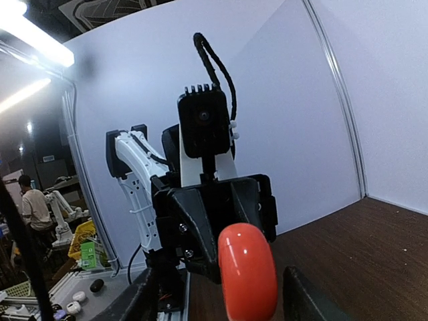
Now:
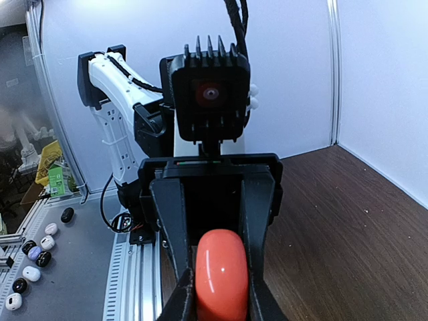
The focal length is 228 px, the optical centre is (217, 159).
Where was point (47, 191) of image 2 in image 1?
[79, 265]
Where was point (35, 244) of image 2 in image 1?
[60, 307]
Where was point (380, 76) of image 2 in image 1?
[390, 113]
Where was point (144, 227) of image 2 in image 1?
[173, 296]
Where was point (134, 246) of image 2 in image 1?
[162, 314]
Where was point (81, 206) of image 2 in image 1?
[112, 279]
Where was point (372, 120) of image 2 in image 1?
[394, 159]
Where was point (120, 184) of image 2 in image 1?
[147, 251]
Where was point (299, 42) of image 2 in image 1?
[309, 104]
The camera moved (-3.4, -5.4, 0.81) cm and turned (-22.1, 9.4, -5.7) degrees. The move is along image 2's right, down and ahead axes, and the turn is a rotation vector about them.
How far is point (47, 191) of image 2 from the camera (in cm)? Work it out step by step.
Match in image 1: (79, 265)
Lens distortion: too large to triangulate
Depth ≈ 76.8 cm
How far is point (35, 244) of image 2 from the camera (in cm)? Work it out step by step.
Match in image 1: (60, 307)
Lens distortion: too large to triangulate
Depth ≈ 50.6 cm
